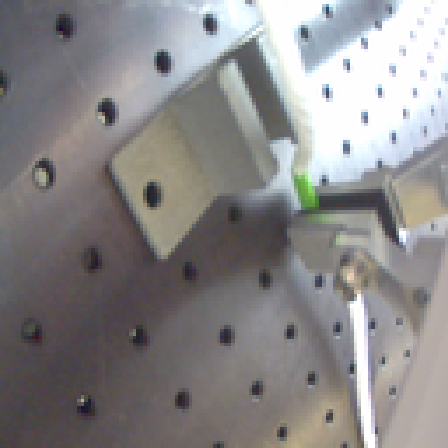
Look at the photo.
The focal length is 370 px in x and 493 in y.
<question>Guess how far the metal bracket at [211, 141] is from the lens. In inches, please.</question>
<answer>Relative to the camera, the metal bracket at [211, 141] sits at a depth of 4.5 inches.</answer>
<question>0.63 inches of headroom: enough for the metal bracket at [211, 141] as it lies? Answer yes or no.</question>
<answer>no</answer>
